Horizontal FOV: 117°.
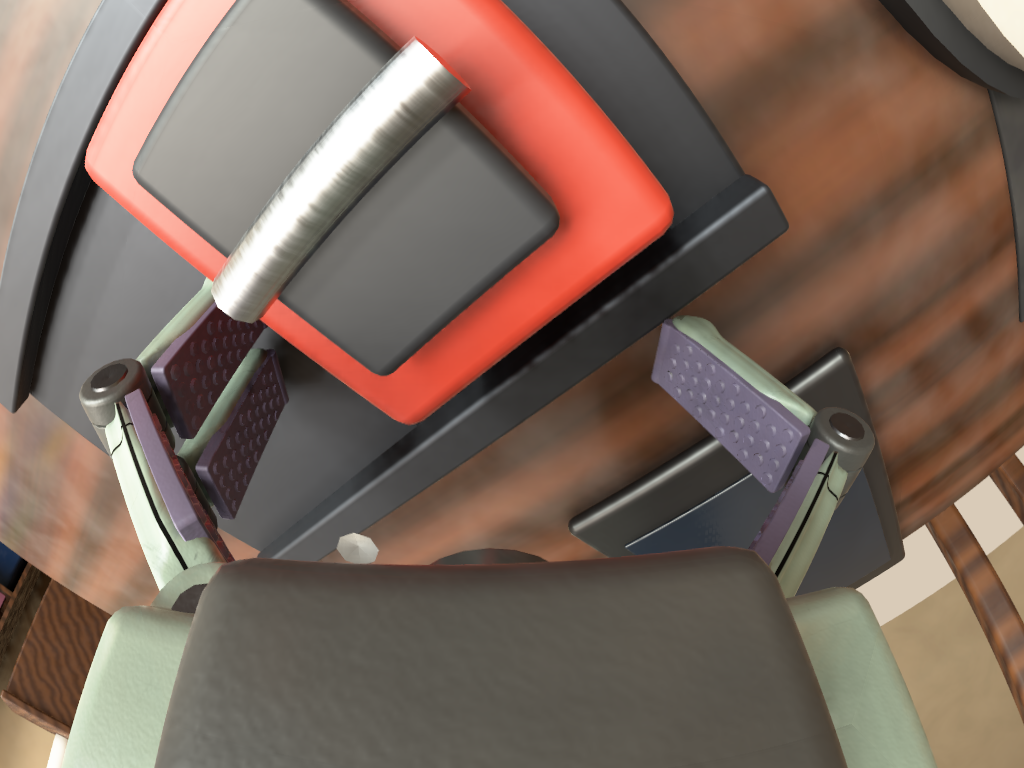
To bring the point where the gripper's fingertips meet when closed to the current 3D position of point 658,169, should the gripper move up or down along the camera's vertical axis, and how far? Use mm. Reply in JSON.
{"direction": "up", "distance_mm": 39}

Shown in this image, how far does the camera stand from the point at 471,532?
0.676 feet

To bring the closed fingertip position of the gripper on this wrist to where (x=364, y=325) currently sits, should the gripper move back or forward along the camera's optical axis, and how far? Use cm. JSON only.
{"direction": "back", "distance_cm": 5.8}

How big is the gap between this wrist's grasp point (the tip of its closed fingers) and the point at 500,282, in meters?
0.050

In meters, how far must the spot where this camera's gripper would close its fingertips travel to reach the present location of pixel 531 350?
0.014

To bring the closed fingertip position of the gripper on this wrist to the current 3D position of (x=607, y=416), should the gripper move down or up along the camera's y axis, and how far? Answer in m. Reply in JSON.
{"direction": "down", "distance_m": 0.025}

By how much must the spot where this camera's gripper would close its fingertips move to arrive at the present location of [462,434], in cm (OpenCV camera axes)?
(-0.6, 2.8, 1.2)

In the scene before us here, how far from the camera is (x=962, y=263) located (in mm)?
134

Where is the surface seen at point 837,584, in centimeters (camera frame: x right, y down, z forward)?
(20.6, 12.7, 25.5)

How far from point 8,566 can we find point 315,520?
2.272 m

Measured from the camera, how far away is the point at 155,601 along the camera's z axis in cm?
4.2

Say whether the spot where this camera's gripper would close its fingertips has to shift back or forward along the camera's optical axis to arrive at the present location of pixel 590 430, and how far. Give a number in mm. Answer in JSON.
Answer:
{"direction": "forward", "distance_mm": 41}

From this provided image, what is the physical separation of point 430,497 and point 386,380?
10.7cm

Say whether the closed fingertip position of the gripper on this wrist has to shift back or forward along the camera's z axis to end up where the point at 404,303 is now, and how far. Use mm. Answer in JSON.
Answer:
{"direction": "back", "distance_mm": 60}

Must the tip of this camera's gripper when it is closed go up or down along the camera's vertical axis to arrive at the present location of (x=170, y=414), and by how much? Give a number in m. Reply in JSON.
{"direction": "down", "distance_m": 0.019}

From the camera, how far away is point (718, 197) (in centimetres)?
11.3

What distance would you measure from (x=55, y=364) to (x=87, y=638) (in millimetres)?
1618

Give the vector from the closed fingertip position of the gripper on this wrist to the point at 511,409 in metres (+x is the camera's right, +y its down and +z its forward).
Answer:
(0.008, 0.020, 0.007)

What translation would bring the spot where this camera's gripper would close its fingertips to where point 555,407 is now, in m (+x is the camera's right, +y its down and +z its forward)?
(0.023, 0.021, 0.034)

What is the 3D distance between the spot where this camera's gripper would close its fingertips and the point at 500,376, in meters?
0.014
